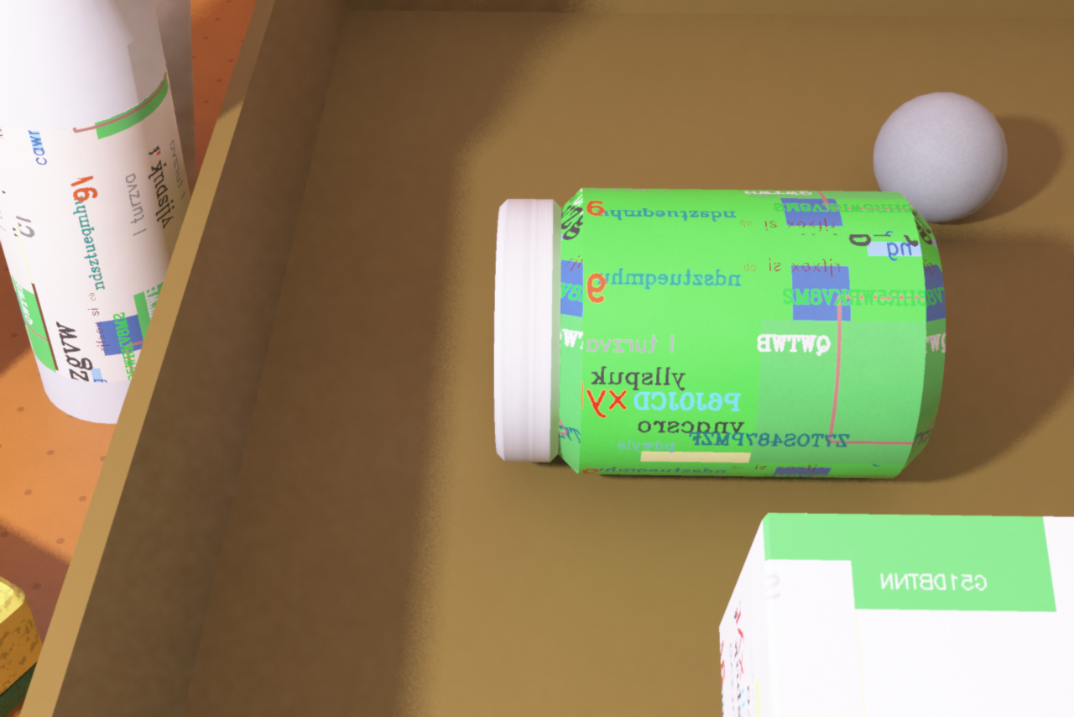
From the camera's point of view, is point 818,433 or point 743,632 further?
point 818,433

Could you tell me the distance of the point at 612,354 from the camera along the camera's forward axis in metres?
0.331

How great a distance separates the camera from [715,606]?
346 millimetres

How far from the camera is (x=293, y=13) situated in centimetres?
44.8

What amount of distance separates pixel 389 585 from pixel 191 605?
0.155ft

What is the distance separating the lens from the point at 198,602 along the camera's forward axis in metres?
0.335

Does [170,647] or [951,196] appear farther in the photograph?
[951,196]

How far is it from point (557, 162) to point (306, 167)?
82 millimetres

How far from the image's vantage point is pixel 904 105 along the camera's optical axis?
45.0 centimetres

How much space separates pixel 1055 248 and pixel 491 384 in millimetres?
183

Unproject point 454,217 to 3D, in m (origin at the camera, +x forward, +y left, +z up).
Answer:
(0.462, 0.026, 0.044)

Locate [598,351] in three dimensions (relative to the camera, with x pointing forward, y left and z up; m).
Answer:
(0.331, -0.014, 0.002)

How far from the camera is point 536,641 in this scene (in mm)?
338

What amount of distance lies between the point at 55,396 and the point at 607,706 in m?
0.176

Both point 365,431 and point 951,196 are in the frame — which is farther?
point 951,196

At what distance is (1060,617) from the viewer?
0.204 m

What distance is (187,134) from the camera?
45.3 centimetres
